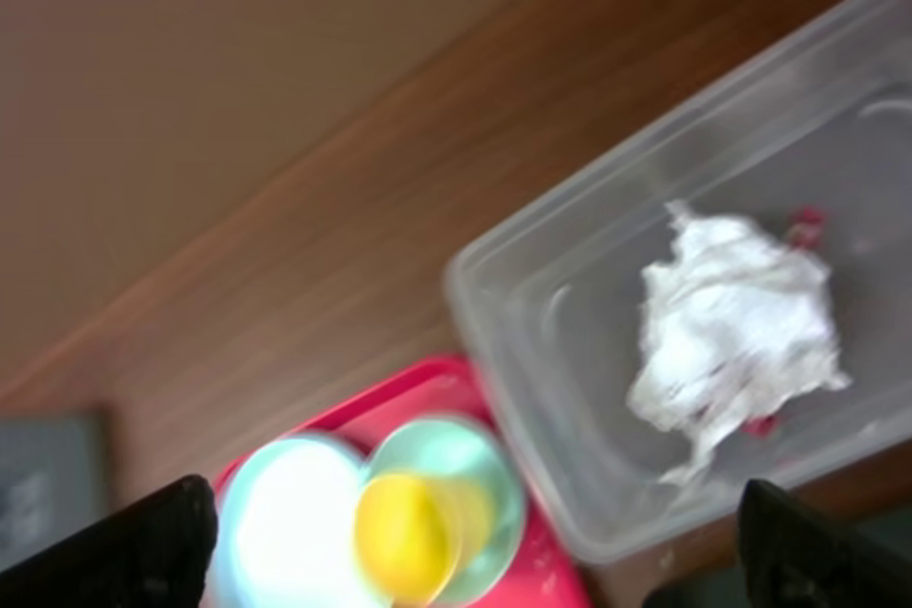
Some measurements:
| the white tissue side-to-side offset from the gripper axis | right 15.1 cm |
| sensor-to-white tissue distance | 31.2 cm |
